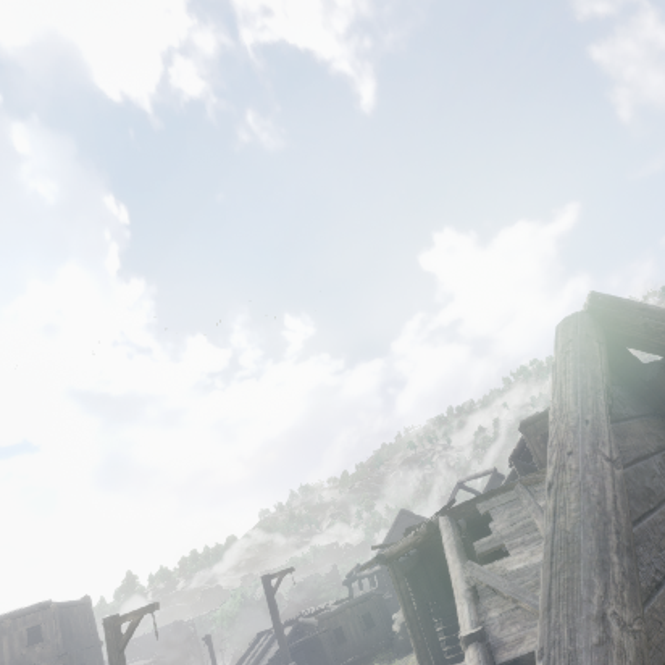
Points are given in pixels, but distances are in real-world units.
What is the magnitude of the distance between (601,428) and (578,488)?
0.63 m

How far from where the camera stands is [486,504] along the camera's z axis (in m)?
15.4

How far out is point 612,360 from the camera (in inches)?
198

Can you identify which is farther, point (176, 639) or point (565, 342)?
point (176, 639)

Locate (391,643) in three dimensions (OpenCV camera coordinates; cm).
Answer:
(396, 2048, 3367)

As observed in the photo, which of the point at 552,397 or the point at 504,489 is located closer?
the point at 552,397

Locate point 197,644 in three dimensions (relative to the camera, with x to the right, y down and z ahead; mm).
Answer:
(-20495, 48346, 80468)

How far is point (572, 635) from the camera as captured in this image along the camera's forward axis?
2.15 metres

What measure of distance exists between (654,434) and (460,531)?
477 inches

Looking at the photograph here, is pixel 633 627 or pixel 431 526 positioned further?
pixel 431 526

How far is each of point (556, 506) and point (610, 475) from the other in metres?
0.39

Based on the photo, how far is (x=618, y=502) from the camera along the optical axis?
2.79 metres

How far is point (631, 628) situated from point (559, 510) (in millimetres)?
720

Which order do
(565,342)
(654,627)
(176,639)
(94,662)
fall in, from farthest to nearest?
(176,639) > (94,662) > (565,342) > (654,627)

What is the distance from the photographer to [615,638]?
2.10 metres

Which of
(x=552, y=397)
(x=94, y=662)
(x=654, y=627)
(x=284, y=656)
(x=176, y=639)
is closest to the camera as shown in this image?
(x=654, y=627)

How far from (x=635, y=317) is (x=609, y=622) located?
10.9ft

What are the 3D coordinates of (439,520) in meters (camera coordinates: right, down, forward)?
(3.39, 5.91, 15.95)

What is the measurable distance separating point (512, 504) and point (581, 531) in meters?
13.5

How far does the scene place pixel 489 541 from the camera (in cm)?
1371

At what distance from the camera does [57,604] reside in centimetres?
3244

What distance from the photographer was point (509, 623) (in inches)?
418

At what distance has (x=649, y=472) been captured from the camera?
13.8ft
